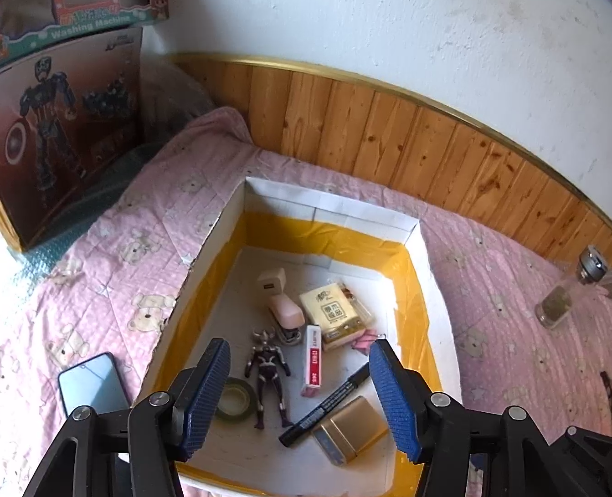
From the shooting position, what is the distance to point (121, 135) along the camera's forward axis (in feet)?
1.754

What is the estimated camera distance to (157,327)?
287mm

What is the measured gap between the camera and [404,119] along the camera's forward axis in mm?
522

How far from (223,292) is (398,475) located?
0.289 meters

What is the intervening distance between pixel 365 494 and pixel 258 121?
70.4 centimetres

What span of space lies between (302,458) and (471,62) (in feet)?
2.266

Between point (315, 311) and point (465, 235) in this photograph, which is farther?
point (465, 235)

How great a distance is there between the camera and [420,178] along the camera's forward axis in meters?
0.594

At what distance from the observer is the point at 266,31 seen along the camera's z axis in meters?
0.470

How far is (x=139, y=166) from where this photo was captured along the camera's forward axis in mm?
529

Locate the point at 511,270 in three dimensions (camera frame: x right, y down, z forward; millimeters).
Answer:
(450, 38, 495)

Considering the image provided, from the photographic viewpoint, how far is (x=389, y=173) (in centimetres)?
61.1

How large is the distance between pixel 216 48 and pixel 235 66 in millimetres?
75

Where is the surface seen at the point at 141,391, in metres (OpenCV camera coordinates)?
(-0.101, 0.086, 0.135)

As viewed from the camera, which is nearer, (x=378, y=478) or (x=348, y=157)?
(x=378, y=478)

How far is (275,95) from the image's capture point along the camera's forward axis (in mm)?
561
